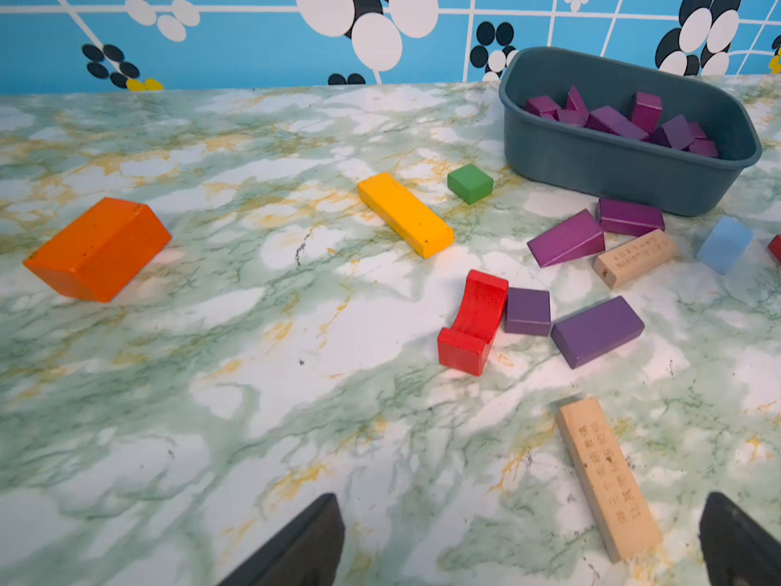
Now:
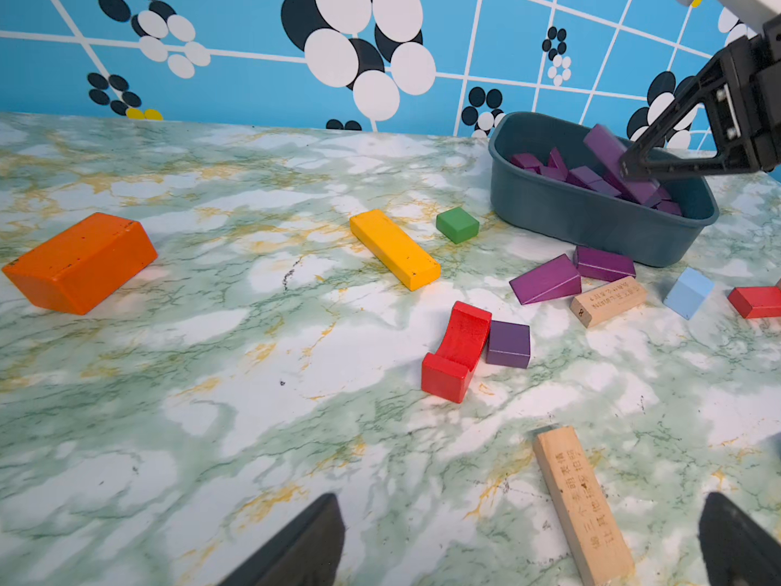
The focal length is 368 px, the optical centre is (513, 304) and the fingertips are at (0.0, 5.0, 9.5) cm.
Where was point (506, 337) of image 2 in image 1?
[524, 305]
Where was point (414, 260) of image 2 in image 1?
[425, 226]
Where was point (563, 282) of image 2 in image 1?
[585, 240]
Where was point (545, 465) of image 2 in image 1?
[568, 438]
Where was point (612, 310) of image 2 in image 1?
[639, 269]
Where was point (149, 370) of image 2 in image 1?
[174, 355]
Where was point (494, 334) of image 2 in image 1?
[512, 302]
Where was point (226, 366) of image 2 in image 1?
[246, 348]
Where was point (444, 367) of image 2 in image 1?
[460, 342]
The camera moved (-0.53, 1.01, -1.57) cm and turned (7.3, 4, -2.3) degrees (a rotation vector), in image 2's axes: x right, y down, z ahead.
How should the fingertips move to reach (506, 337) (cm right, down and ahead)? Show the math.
Match in image 1: (524, 305)
Lens distortion: small, but non-square pixels can throw off triangulation
Estimated depth ≈ 27.1 cm
Right of the camera = (x - centre x) * depth / focal length = (506 - 513) * 27.1 / 368 = -0.5 cm
Down from the camera = (y - centre y) * depth / focal length = (337 - 304) * 27.1 / 368 = 2.4 cm
From the fingertips = (right, down, depth) - fingertips = (-0.5, 2.4, 27.1) - (0.0, 5.0, 9.5) = (-0.5, -2.6, 17.6) cm
Between the fingers? no
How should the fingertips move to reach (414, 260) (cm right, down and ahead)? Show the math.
Match in image 1: (425, 226)
Lens distortion: small, but non-square pixels can throw off triangulation
Estimated depth ≈ 30.5 cm
Right of the camera ≈ -8.3 cm
Down from the camera ≈ -3.4 cm
From the fingertips = (right, down, depth) - fingertips = (-8.3, -3.4, 30.5) - (0.0, 5.0, 9.5) = (-8.3, -8.4, 21.0) cm
Between the fingers? no
